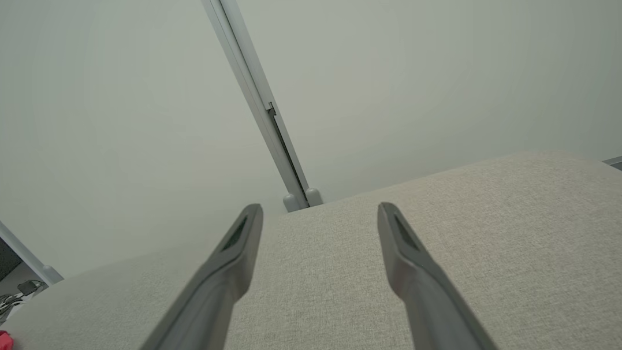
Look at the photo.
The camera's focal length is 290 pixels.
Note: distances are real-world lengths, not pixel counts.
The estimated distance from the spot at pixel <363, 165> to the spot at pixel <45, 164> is 94.0 cm.
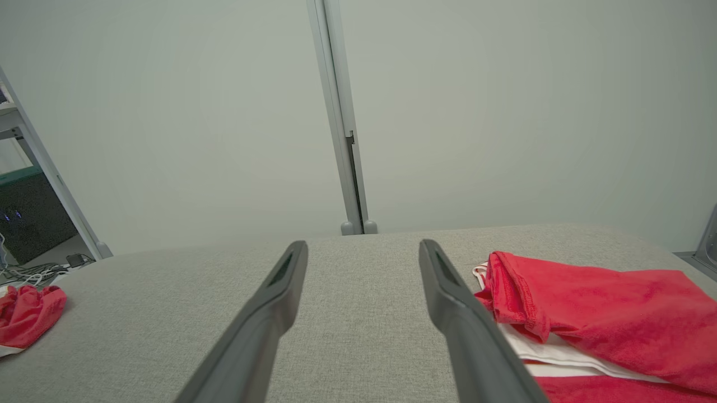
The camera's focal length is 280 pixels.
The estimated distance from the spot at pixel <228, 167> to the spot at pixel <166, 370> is 66.9 cm.
